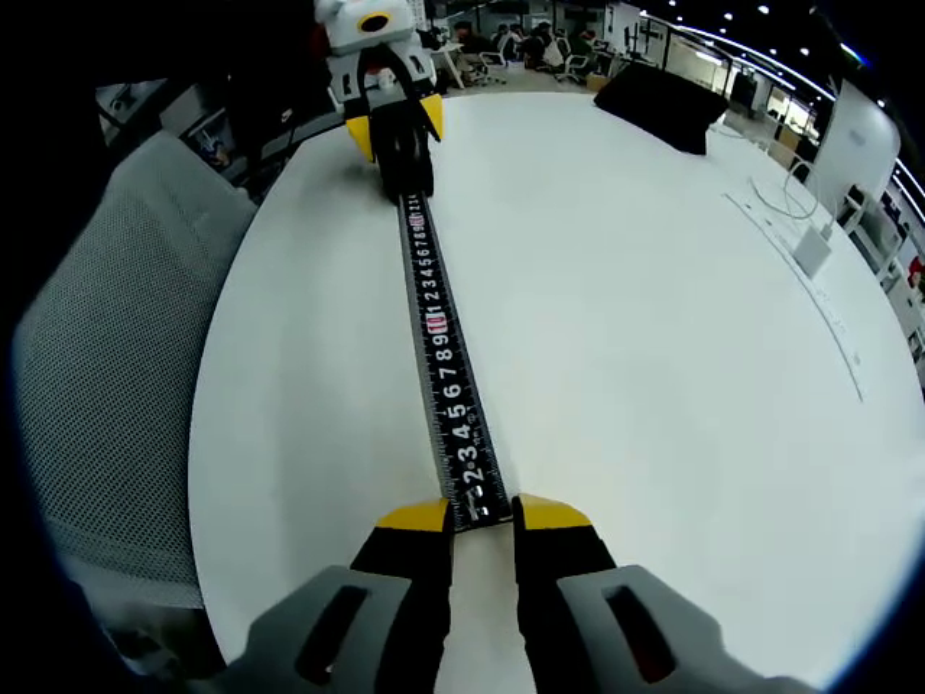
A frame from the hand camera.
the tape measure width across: 2.4 centimetres
